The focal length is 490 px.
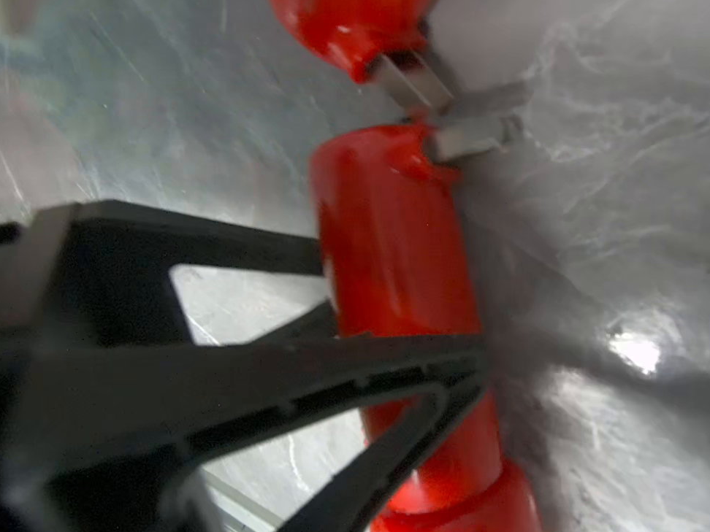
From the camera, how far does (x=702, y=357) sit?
96 millimetres

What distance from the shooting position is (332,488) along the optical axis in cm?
10.3

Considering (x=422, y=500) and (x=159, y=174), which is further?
(x=159, y=174)

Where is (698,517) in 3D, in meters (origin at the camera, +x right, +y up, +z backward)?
(0.081, -0.056, -0.102)

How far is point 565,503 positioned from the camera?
12.7 centimetres

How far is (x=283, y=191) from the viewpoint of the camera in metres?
0.190

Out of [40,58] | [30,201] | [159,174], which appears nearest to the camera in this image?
[159,174]

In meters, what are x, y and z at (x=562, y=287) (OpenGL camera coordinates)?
(0.053, -0.005, -0.117)

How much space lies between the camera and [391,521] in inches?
4.94

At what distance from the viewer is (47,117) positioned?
1.113ft

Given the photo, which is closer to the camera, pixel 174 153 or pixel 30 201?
pixel 174 153

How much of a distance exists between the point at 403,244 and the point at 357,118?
5.1cm

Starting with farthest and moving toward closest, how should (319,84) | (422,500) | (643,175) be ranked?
1. (319,84)
2. (422,500)
3. (643,175)

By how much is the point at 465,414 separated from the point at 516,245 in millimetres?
43

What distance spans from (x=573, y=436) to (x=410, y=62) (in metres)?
0.103

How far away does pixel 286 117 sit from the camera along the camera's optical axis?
0.180 meters

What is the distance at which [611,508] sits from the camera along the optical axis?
0.386 ft

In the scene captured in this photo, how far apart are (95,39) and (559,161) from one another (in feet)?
0.816

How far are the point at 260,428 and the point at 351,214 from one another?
0.180 ft

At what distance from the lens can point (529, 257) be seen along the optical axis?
0.402ft

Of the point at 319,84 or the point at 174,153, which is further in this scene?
the point at 174,153

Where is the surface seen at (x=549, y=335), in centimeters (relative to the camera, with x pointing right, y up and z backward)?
(5.2, -1.7, -12.2)

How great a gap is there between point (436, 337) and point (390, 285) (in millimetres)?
19
